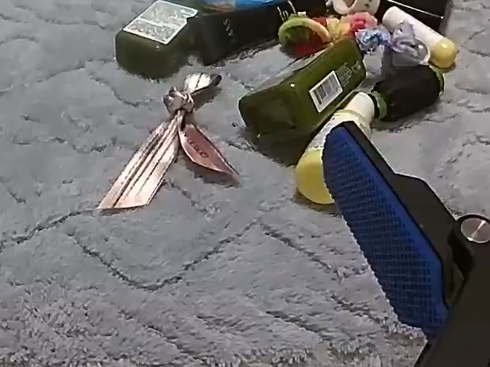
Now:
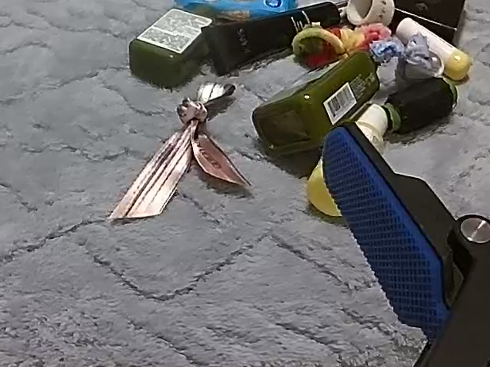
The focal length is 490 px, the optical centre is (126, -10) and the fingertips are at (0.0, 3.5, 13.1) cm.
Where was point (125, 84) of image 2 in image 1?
[112, 76]
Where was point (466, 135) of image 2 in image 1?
[454, 122]
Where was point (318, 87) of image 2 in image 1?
[304, 76]
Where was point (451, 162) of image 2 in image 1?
[440, 149]
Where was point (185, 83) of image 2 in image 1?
[172, 74]
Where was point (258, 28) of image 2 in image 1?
[244, 18]
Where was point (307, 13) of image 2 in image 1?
[293, 2]
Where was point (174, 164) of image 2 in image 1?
[161, 154]
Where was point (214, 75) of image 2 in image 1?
[200, 65]
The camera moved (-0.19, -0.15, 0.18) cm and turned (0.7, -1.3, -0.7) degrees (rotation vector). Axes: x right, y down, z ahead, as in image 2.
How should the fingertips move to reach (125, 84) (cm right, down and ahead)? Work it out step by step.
Match in image 1: (112, 76)
Lens distortion: small
Corrected for the turn = (112, 76) rotated by (-0.7, 1.3, 0.7) degrees = (122, 82)
Disparity in x = 122 − 125 = -3 px, too small to triangulate
Depth ≈ 32.5 cm
Right of the camera = (x − centre x) × depth ÷ focal length = (125 − 126) × 32.5 ÷ 490 = -0.1 cm
Down from the camera = (y − centre y) × depth ÷ focal length = (84 − (-10)) × 32.5 ÷ 490 = 6.2 cm
Offset = (right, down, depth) − fingertips = (-0.1, 6.2, 32.5) − (0.0, 3.5, 13.1) = (-0.1, 2.7, 19.4) cm
Would the fingertips close on that exact spot? no
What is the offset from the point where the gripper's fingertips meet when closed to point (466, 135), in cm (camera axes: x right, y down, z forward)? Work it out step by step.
Match in image 1: (454, 122)
Lens distortion: too large to triangulate
Depth ≈ 24.2 cm
Right of the camera ≈ 21.3 cm
Down from the camera ≈ 9.1 cm
Offset = (right, down, depth) − fingertips = (21.3, 9.1, 24.2) − (0.0, 3.5, 13.1) = (21.3, 5.6, 11.1) cm
Would the fingertips close on that exact spot? no
